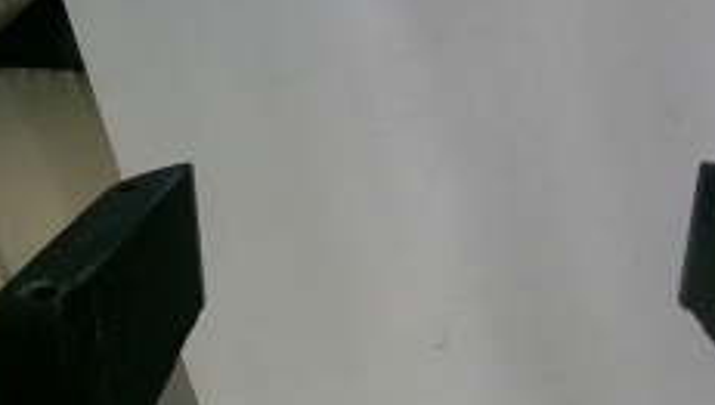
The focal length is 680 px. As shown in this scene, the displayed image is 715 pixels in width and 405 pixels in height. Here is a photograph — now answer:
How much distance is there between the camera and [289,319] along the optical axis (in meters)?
0.254

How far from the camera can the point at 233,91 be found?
0.244 metres

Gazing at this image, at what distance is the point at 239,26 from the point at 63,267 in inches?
7.18

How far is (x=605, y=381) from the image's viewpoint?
0.791 feet

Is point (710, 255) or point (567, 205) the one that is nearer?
point (710, 255)

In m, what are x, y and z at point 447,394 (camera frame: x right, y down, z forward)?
(0.033, 0.070, 0.250)

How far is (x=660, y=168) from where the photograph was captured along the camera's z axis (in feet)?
0.746

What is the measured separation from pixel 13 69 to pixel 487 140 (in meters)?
0.341

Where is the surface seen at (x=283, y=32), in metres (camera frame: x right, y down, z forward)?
(-0.026, -0.061, 0.239)

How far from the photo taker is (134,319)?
0.263ft

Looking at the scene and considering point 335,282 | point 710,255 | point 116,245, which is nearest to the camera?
point 116,245

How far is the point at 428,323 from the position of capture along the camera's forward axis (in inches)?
9.71

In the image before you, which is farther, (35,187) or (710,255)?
(35,187)

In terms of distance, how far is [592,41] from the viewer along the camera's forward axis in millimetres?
224

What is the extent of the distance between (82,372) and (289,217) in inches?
7.02

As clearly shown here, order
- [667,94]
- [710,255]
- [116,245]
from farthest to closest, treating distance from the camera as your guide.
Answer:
[667,94] → [710,255] → [116,245]

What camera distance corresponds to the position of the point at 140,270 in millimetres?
83

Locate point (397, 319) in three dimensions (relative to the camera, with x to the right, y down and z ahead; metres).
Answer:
(0.015, 0.043, 0.248)

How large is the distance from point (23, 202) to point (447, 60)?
0.275 meters

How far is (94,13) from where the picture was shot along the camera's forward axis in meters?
0.246

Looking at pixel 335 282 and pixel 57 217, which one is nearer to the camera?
pixel 335 282

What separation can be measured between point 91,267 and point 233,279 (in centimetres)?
18.5

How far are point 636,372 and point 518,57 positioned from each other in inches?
4.71
